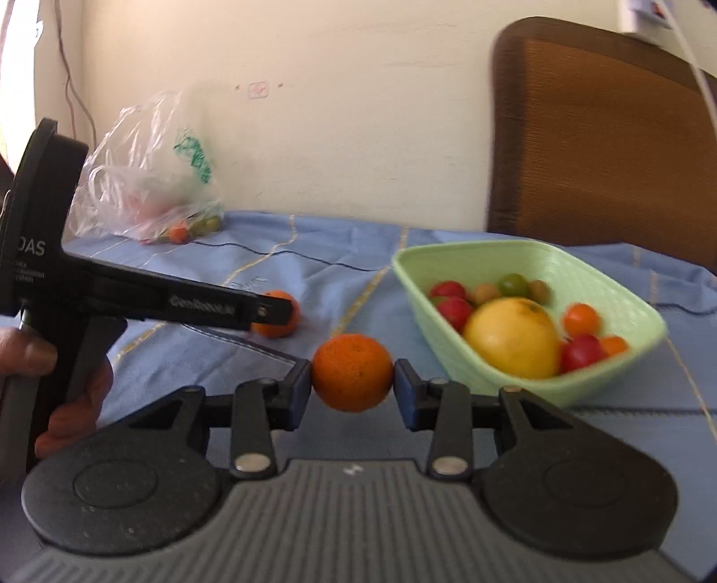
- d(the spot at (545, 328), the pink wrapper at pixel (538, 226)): Not in frame
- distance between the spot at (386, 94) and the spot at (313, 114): 10.3 cm
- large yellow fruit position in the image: (513, 338)
